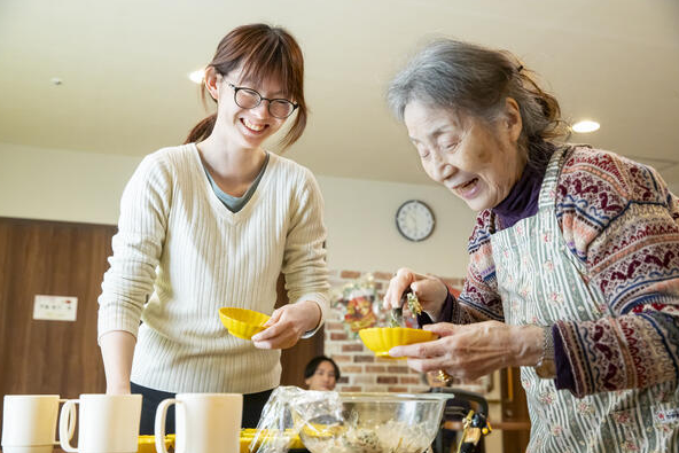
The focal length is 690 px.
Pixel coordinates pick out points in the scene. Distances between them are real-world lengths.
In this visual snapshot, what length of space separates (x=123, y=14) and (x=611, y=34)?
7.61 ft

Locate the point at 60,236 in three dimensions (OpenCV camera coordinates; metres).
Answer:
(-2.06, 0.08, 5.11)

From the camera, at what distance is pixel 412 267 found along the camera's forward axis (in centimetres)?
589

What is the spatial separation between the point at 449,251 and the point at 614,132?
179 centimetres

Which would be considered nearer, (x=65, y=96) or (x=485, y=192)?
(x=485, y=192)

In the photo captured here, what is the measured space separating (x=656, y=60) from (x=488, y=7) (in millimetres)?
1119

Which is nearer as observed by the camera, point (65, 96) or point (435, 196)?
point (65, 96)

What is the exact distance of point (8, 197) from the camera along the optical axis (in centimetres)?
502

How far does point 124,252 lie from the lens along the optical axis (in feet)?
4.59

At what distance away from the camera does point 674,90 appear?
4.02 m

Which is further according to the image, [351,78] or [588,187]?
[351,78]

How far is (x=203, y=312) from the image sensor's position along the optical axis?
4.73 feet

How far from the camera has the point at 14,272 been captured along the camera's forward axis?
4984 millimetres

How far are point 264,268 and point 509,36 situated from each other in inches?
93.2

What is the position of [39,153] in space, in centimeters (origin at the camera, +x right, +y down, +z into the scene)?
(-222, -54, 512)

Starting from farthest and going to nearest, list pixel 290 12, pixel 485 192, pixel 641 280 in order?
pixel 290 12 → pixel 485 192 → pixel 641 280

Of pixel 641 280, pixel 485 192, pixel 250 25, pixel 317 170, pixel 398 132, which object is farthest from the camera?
pixel 317 170

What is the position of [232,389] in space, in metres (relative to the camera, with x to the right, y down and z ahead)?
(-0.22, 0.34, 1.43)

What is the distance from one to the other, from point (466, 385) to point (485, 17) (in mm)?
3563

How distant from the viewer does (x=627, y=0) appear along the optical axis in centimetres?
310

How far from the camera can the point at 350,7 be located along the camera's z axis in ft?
10.2

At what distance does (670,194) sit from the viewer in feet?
3.90

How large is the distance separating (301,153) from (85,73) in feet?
5.79
